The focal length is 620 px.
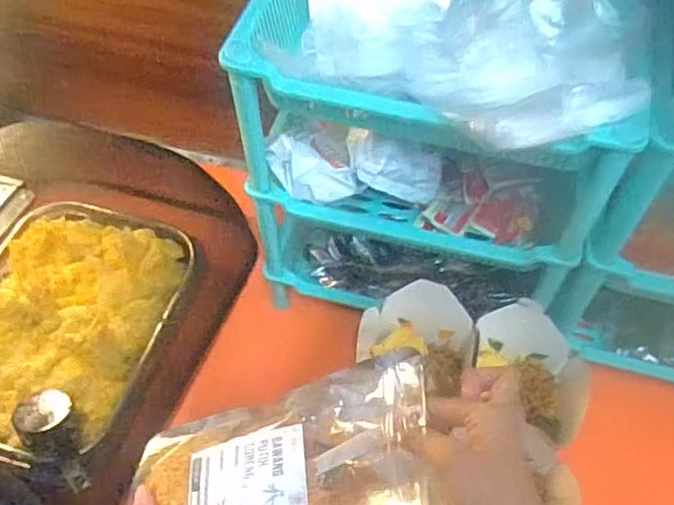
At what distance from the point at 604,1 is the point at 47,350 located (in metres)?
0.61

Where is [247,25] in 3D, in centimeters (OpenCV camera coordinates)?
(-6.6, -16.5, 48.9)

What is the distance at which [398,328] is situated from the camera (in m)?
0.67

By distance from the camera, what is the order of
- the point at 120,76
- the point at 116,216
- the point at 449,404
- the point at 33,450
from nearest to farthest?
the point at 449,404
the point at 33,450
the point at 116,216
the point at 120,76

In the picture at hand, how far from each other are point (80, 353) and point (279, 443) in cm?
31.2

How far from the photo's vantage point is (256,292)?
0.74 meters

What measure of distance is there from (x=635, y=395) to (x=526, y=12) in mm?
409

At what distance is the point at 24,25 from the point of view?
76.9 cm

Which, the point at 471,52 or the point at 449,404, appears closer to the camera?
the point at 449,404

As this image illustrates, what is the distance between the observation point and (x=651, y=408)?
2.092 ft

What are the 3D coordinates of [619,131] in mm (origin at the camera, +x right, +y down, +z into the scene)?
(192, -80, 425)

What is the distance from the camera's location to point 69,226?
0.72 meters

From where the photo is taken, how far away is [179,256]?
0.73 m

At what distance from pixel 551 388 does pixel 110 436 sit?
1.472 feet

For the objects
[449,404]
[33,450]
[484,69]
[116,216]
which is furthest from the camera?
[116,216]

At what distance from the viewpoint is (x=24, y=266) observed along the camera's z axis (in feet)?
2.24

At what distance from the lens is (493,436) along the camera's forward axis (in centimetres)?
36.9

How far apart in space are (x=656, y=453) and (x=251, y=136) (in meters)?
0.52

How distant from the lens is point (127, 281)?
0.68m

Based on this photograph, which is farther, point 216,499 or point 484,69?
point 484,69

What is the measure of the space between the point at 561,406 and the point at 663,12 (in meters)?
0.35

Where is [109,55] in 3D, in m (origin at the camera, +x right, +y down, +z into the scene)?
(-0.278, -0.237, 0.814)

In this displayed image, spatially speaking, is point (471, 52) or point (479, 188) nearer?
point (471, 52)
